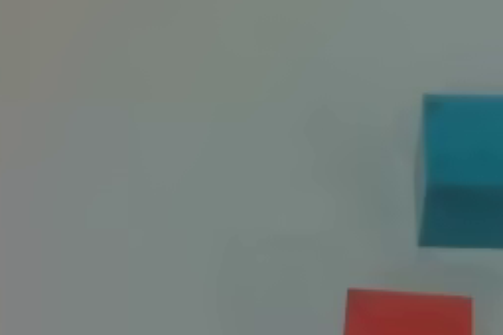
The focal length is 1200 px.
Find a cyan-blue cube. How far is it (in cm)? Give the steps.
Position in the image: (480, 138)
Endpoints: (480, 95), (480, 247)
Size in the image = 247 - 95 = 152 px
Physical size ≈ 5.5 cm
Depth = focal length * physical size / size in the image = 1200 * 5.5 / 152 = 43.4 cm
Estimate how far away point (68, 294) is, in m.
0.413
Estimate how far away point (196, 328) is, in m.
0.409
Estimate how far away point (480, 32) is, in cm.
51.0
